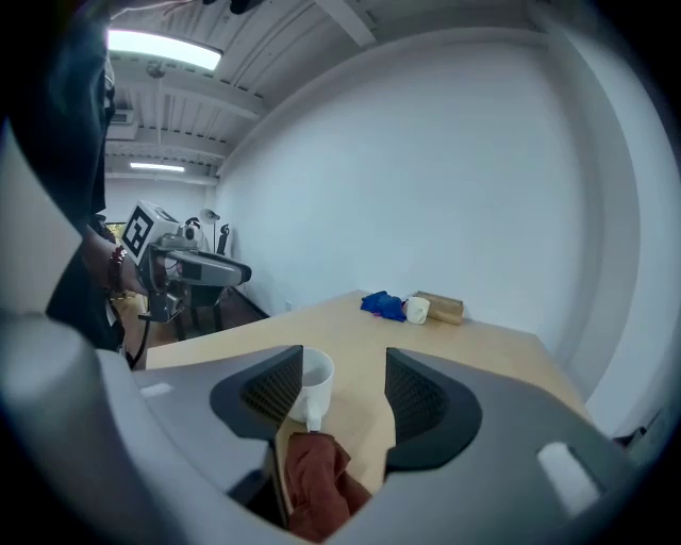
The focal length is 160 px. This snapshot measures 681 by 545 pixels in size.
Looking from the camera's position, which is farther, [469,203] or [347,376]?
[469,203]

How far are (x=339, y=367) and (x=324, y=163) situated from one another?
4.229ft

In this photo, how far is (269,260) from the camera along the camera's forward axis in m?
1.654

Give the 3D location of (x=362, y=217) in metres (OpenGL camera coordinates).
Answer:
(0.128, 0.324, -0.954)

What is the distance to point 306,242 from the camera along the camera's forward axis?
1.271 metres

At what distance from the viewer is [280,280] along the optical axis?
1571mm

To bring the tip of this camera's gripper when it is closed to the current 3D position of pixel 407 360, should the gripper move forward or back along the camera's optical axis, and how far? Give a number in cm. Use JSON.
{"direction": "back", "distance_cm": 2.6}

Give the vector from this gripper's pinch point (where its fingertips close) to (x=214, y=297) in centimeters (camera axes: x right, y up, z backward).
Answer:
(-17.2, 1.5, -8.3)

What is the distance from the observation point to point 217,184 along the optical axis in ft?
9.672

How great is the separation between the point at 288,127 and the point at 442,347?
7.046ft

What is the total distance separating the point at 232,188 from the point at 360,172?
256.5 cm

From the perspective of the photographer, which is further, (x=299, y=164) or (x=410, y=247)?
(x=299, y=164)

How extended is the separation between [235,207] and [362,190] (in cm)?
228.7

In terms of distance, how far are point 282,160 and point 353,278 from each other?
140.5 centimetres

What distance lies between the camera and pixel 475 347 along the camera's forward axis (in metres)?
0.421

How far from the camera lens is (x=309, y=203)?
1220 mm

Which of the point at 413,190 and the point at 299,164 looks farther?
the point at 299,164

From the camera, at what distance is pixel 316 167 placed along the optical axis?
113.5 centimetres

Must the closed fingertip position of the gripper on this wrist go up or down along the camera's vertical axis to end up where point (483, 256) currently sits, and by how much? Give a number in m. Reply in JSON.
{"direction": "up", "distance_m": 0.119}

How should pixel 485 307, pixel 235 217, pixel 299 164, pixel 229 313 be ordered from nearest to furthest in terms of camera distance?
pixel 485 307
pixel 299 164
pixel 229 313
pixel 235 217

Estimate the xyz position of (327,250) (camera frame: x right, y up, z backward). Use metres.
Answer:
(-0.104, 0.143, -1.152)

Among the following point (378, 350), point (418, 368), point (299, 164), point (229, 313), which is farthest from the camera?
point (229, 313)

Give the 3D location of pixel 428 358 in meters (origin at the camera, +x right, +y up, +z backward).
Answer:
(0.050, -0.051, -0.079)

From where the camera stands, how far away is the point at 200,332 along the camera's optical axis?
1456mm

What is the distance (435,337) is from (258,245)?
1.943m

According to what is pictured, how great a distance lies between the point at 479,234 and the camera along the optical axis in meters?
0.597

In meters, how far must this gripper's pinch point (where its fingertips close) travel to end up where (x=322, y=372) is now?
0.188
